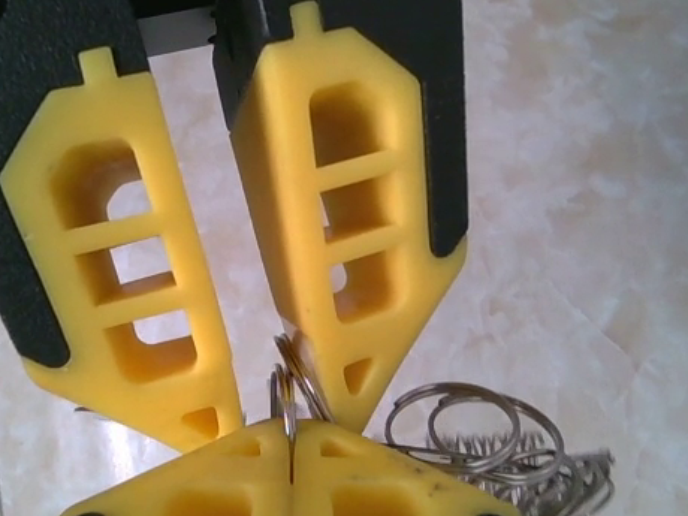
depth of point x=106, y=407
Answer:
8.0 cm
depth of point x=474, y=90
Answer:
46.4 cm
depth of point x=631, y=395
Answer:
41.0 cm
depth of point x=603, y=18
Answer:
47.4 cm
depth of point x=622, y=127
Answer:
45.3 cm
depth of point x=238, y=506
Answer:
7.2 cm
